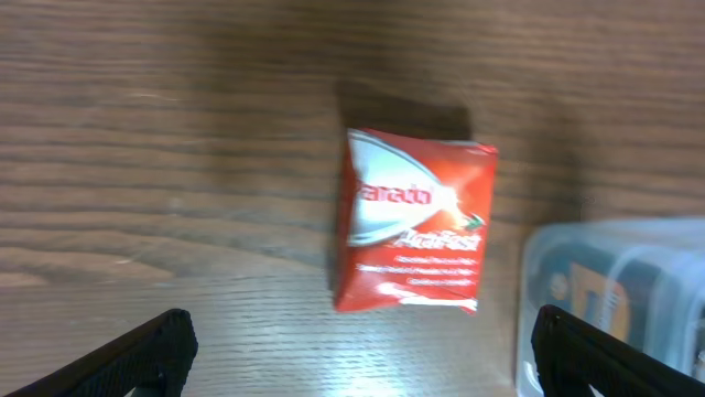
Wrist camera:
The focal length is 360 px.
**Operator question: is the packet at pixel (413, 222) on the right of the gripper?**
Yes.

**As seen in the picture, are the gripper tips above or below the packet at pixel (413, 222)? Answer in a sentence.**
The gripper tips appear below the packet at pixel (413, 222) in the picture.

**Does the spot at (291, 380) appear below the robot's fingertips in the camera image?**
Yes.

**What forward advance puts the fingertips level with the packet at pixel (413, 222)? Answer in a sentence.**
The approach-axis offset between the TCP and the packet at pixel (413, 222) is 67 mm.

